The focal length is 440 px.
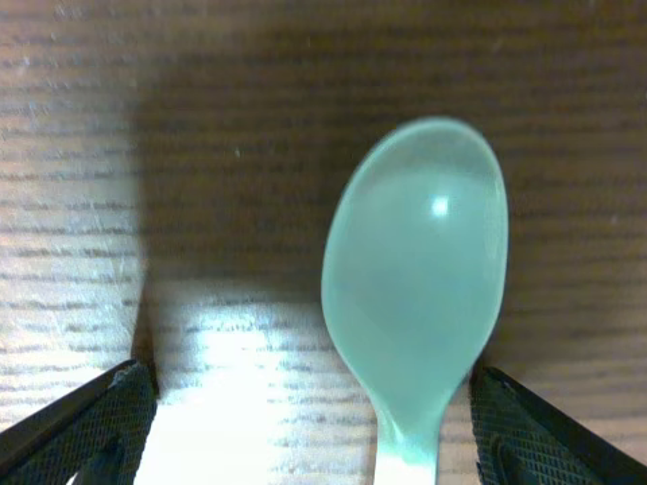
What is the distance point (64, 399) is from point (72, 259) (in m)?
0.027

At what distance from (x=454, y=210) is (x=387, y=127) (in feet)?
0.060

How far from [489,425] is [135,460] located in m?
0.072

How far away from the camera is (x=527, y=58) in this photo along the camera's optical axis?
7.3cm

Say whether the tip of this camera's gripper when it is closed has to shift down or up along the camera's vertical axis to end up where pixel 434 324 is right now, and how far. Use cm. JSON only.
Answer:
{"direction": "up", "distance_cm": 1.9}

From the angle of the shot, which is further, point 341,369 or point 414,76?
point 341,369

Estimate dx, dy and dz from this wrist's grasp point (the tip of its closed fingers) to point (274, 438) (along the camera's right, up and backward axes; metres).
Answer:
(-0.007, -0.011, -0.005)

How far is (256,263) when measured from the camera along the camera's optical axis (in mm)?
84

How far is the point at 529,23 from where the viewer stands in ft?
0.232

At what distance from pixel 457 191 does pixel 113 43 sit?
62 millimetres

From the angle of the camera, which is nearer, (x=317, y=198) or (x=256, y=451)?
(x=317, y=198)

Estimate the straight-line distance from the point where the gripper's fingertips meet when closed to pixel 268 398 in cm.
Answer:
0.8

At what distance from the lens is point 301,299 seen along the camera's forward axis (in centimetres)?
8.7

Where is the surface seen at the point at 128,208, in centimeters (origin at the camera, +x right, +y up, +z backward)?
(-3.6, 0.6, -8.0)

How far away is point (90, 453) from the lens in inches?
2.79

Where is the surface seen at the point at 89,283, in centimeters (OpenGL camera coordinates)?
(-4.7, -0.8, -8.5)

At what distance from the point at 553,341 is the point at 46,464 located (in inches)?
3.67

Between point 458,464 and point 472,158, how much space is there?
7.3 cm

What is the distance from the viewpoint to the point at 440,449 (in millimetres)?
102

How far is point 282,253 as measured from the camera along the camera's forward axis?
0.084m

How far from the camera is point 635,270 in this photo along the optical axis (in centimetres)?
8.7

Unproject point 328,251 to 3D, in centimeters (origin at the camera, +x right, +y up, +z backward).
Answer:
(0.1, -0.2, -8.2)

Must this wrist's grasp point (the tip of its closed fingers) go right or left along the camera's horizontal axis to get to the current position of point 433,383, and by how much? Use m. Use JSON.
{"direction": "right", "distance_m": 0.026}

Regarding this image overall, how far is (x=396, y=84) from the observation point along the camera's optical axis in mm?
73
